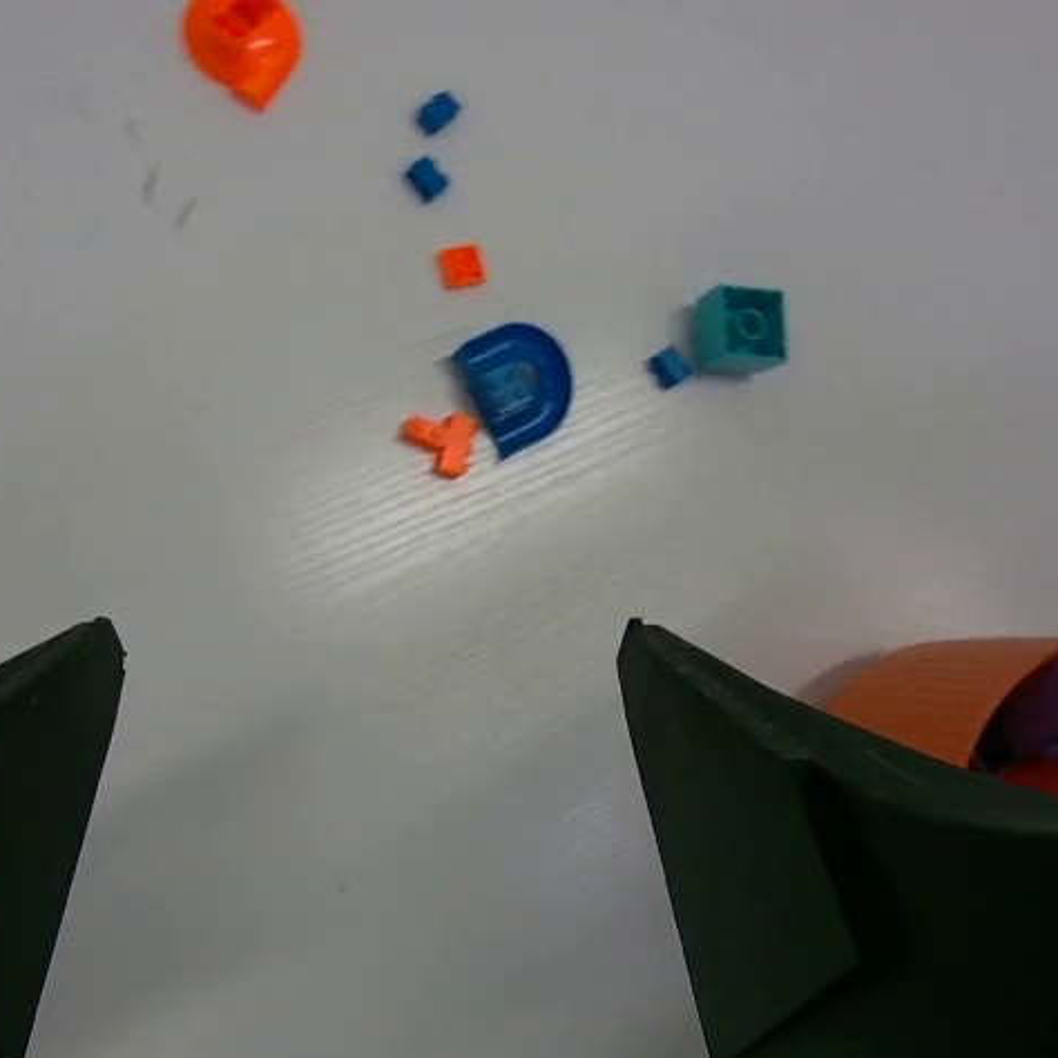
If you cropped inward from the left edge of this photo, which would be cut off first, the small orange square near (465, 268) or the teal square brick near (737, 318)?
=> The small orange square
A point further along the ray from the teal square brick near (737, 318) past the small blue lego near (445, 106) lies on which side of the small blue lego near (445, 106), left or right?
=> Left
